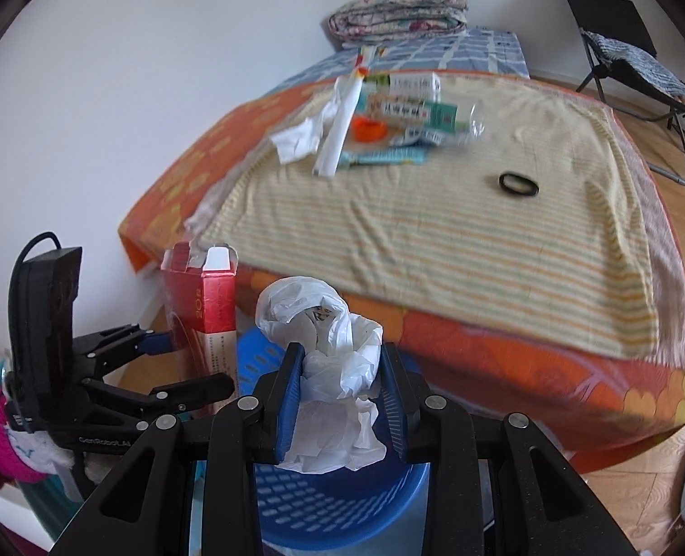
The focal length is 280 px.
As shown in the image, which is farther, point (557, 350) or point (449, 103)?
point (449, 103)

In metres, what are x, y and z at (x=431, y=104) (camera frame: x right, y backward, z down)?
(0.091, -0.234, -0.177)

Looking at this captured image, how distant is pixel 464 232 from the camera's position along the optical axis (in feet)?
0.722

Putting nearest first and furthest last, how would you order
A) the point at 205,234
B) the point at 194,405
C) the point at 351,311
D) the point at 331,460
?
the point at 331,460 < the point at 194,405 < the point at 351,311 < the point at 205,234

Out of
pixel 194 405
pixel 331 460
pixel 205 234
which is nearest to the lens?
pixel 331 460

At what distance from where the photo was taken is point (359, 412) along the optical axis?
0.329 ft

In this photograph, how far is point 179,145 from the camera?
2.489 ft

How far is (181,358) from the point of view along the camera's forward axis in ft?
0.578

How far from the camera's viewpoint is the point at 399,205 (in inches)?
10.14

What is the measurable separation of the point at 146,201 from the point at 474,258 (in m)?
0.831

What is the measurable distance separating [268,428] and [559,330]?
19.7 cm

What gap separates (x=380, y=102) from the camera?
0.902 feet

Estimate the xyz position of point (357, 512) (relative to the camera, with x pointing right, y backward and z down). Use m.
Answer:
(0.017, -0.230, 0.264)

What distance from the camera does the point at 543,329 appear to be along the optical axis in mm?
159

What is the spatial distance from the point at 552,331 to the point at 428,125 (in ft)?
0.751

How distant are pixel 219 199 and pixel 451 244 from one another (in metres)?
0.339

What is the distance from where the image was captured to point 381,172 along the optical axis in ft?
0.962

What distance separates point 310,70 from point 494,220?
48.07 inches

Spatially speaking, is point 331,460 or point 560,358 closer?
point 331,460

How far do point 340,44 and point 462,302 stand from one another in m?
1.686

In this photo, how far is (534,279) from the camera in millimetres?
179

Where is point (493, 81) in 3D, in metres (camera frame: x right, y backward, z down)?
(0.283, -0.367, -0.368)

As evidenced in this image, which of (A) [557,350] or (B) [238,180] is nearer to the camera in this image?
(A) [557,350]
